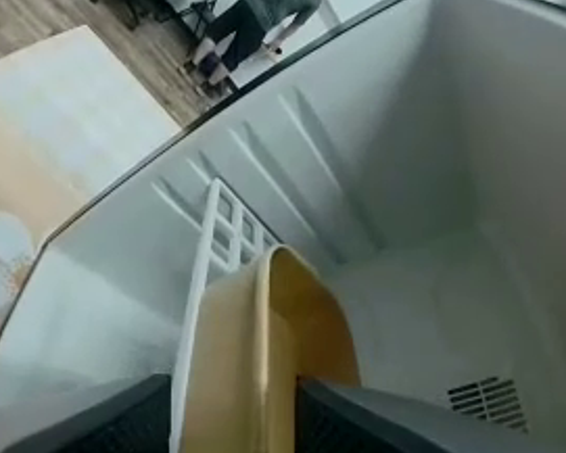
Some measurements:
Which is nearer in depth, the spot at pixel column 383, row 247 or the spot at pixel column 312, row 193?
spot at pixel column 312, row 193

How far away from the viewer does the spot at pixel column 366, row 209 sit? Answer in m.
0.268

From this vantage point, how far off is the spot at pixel column 500, row 270? Answer in m.
0.237

Say whether the spot at pixel column 399, row 372 sits closer to the lens than the spot at pixel column 387, row 59 does.
no

For this image, determine the depth of the spot at pixel column 260, row 165. Answer in m.
0.232

